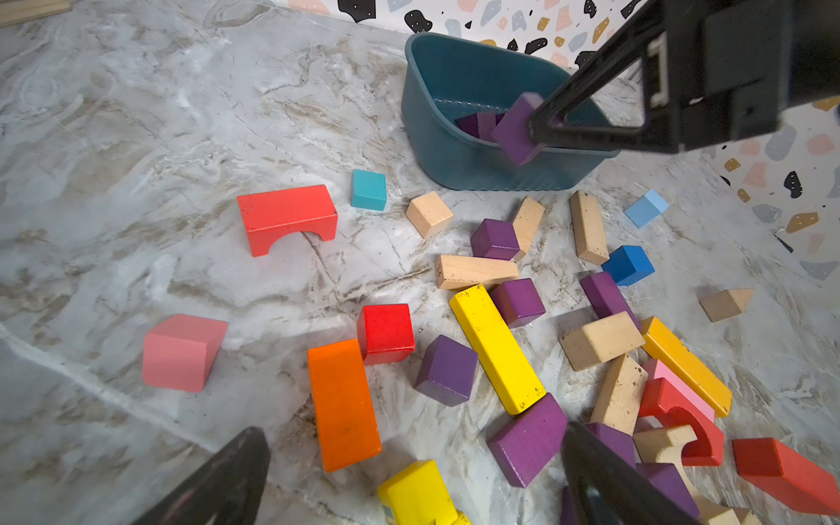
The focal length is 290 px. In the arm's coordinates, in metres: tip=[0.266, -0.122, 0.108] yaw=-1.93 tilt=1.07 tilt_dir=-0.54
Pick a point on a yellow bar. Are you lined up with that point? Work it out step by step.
Yellow bar: pixel (497, 348)
Where the gripper would land if lowered straight down: (375, 449)
Offset right in the picture ≈ 0.088 m
Offset up in the picture ≈ 0.062 m
Picture right, in the arm's axes = (cos(yaw), sin(yaw)) = (cos(-1.93), sin(-1.93)) = (-0.352, -0.936)
Picture up, in the arm's axes = (-sin(yaw), cos(yaw)) = (0.936, -0.352)
Move = offset right · picture right + offset up · picture up = 0.088 · (-0.352, -0.936) + 0.062 · (0.936, -0.352) = (0.027, -0.104) m
New position = tip + move = (0.266, -0.122) + (0.027, -0.104) = (0.293, -0.226) m
Distance to move = √(0.027² + (-0.104)²) = 0.107 m
Lined up (within 0.02 m)? 0.107 ≥ 0.02, so no
